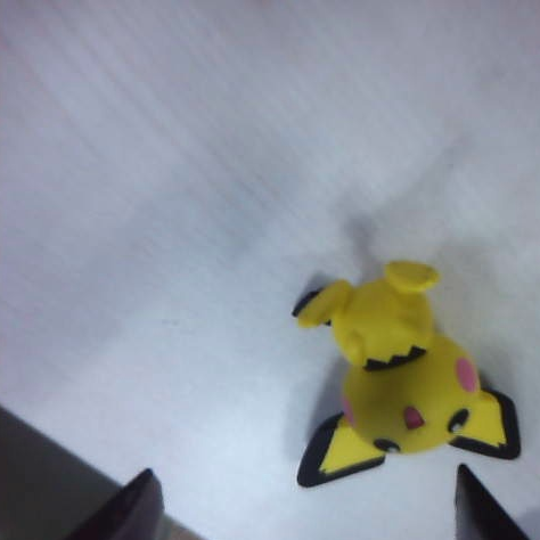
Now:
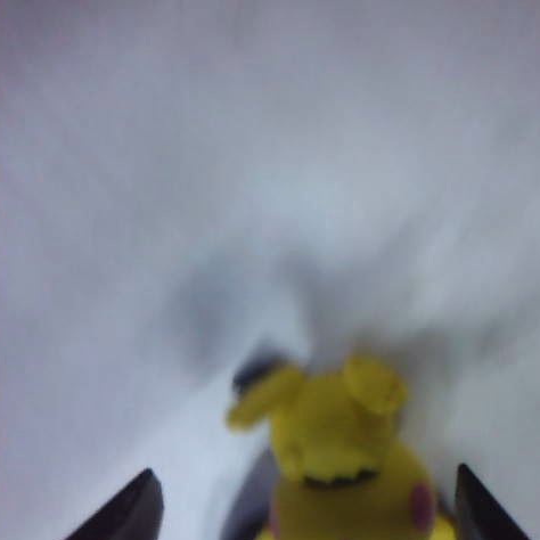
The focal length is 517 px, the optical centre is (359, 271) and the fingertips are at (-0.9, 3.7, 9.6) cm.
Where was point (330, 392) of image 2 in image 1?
[378, 291]
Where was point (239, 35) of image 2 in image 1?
out of view
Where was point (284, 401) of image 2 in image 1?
[341, 304]
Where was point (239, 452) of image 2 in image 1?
[312, 364]
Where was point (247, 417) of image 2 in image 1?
[313, 319]
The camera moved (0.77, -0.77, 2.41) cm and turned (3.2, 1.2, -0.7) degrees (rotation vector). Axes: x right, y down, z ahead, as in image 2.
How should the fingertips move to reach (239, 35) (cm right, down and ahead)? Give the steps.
Same point in image 1: out of view, so can't triangulate
Estimated depth ≈ 9.2 cm
Right of the camera = (x - centre x) * depth / focal length = (239 - 359) * 9.2 / 517 = -2.1 cm
Down from the camera = (y - centre y) * depth / focal length = (35 - 271) * 9.2 / 517 = -4.2 cm
Offset = (right, down, depth) - fingertips = (-2.1, -4.2, 9.2) - (-0.9, 3.7, 9.6) = (-1.2, -7.9, -0.4) cm
Between the fingers? no
